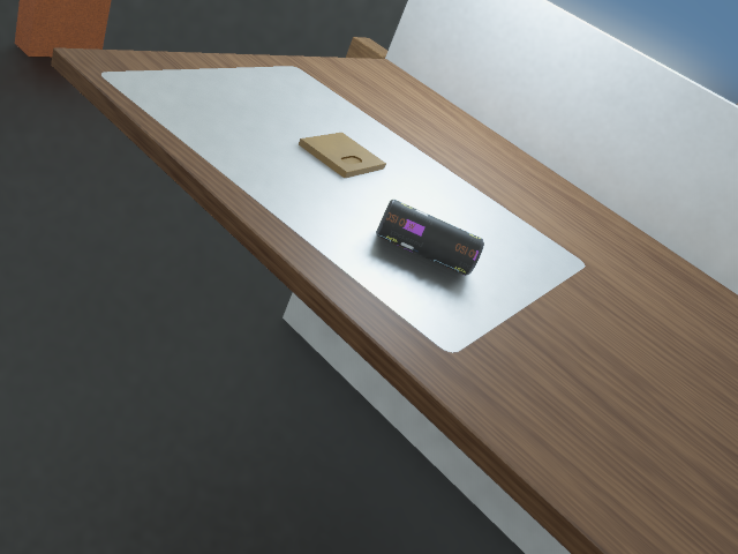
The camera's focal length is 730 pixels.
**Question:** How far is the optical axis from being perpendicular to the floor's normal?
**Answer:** about 31 deg

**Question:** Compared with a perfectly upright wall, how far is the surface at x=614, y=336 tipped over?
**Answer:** about 90 deg

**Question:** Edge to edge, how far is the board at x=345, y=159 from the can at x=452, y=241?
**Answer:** about 118 millimetres

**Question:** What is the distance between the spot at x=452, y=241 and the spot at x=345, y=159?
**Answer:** about 258 millimetres

